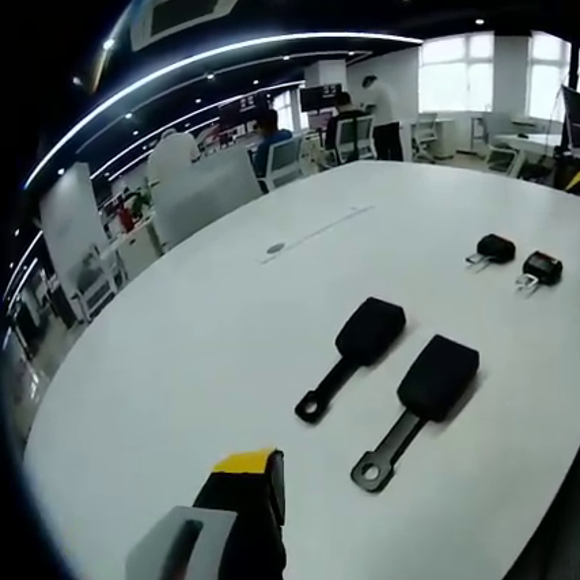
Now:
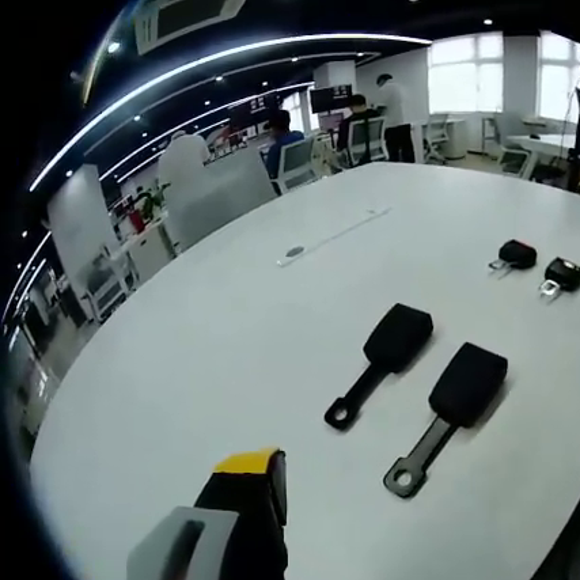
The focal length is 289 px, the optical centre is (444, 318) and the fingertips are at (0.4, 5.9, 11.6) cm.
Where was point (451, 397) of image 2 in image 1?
[420, 390]
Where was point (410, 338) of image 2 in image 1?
[382, 331]
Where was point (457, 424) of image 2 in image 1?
[426, 418]
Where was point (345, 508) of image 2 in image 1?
[314, 502]
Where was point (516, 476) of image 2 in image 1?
[488, 471]
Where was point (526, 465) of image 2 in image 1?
[498, 460]
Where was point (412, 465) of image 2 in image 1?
[379, 459]
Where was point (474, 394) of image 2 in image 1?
[444, 387]
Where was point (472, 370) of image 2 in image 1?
[442, 362]
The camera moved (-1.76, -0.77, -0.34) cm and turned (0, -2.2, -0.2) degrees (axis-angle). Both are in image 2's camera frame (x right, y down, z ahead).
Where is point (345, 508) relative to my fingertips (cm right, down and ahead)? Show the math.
Match in image 1: (314, 502)
Lens distortion: too large to triangulate
Depth ~ 19.0 cm
Right of the camera ~ -8.2 cm
Down from the camera ~ 15.6 cm
From the fingertips = (right, down, depth) - fingertips = (-8.2, 15.6, 19.0) - (0.4, 5.9, 11.6) = (-8.6, 9.7, 7.4) cm
Between the fingers? no
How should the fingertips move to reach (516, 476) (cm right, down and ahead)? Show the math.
Match in image 1: (488, 471)
Lens distortion: too large to triangulate
Depth ~ 21.0 cm
Right of the camera ~ 6.0 cm
Down from the camera ~ 13.1 cm
From the fingertips = (right, down, depth) - fingertips = (6.0, 13.1, 21.0) - (0.4, 5.9, 11.6) = (5.6, 7.2, 9.4) cm
Between the fingers? no
